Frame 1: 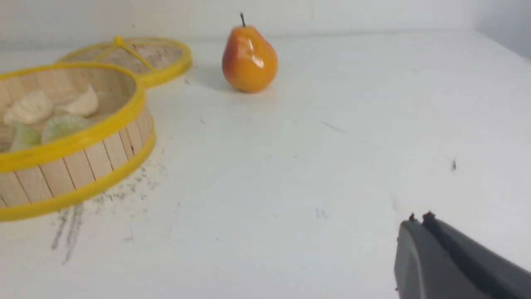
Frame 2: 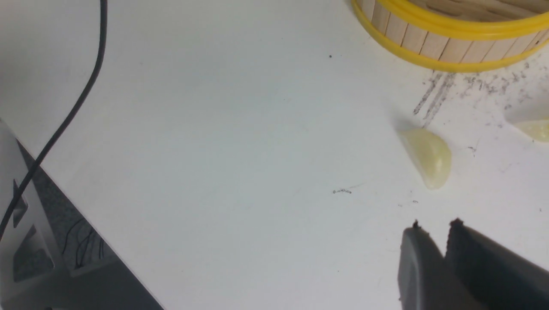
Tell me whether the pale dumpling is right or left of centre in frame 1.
left
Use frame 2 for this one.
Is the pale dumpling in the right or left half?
right
